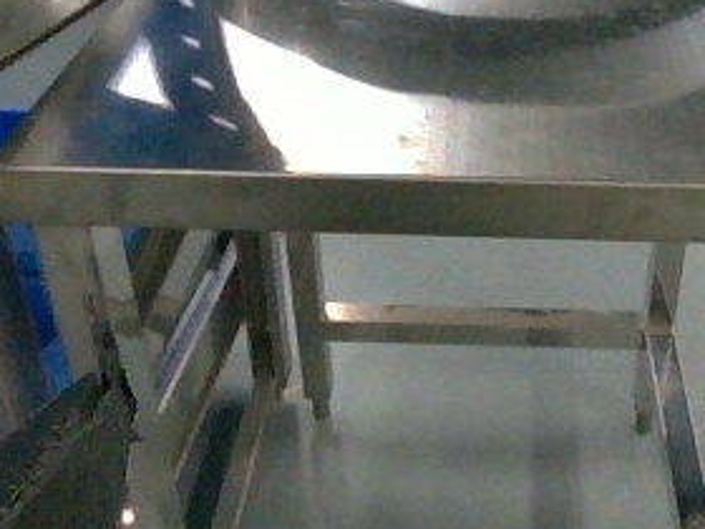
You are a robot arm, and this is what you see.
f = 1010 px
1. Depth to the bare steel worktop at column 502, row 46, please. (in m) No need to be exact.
0.67 metres
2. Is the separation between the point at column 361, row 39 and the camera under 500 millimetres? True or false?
false
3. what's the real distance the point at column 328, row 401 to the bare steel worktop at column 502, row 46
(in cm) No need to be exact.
87 centimetres
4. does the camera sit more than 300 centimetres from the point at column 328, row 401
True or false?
false
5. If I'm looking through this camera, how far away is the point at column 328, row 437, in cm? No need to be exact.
147 centimetres
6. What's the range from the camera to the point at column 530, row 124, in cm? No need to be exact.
58 centimetres
